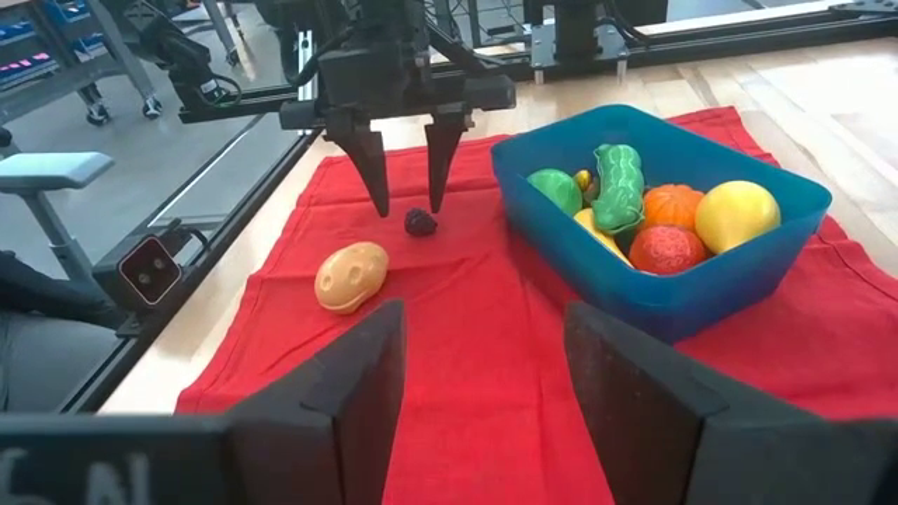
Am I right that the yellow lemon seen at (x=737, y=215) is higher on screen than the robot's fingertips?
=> Yes.
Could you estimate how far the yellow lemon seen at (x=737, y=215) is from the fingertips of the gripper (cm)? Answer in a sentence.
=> Measured at the fingertips, my distance to the yellow lemon seen at (x=737, y=215) is 21.7 cm.
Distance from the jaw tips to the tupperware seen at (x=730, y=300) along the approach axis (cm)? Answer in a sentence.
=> Projected onto the approach axis, the distance from the fingertips to the tupperware seen at (x=730, y=300) comes to 13.1 cm.
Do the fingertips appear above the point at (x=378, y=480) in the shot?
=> Yes.
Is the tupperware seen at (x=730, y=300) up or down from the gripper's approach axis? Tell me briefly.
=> The gripper should go down.
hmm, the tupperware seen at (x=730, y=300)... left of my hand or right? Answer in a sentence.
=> From the hand's current position, the tupperware seen at (x=730, y=300) is to the right.
